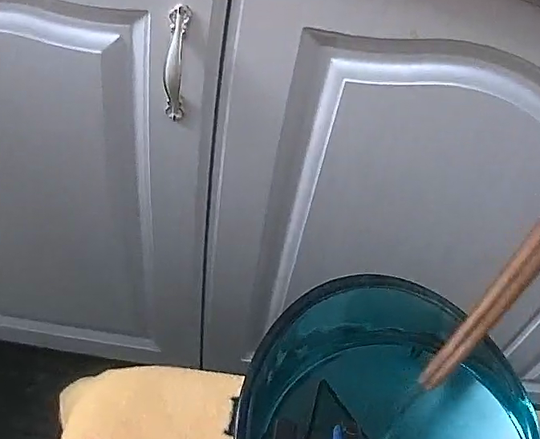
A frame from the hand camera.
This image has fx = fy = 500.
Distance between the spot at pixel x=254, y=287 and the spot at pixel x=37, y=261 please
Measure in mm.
Around 287 mm.

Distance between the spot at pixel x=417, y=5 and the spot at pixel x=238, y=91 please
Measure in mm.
Around 162 mm.

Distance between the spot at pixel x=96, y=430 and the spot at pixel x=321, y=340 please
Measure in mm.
Around 164 mm.

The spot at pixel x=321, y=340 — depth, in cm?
The spot at pixel x=321, y=340 sits about 17.0 cm away.

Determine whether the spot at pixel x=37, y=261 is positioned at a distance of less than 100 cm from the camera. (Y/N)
Y.

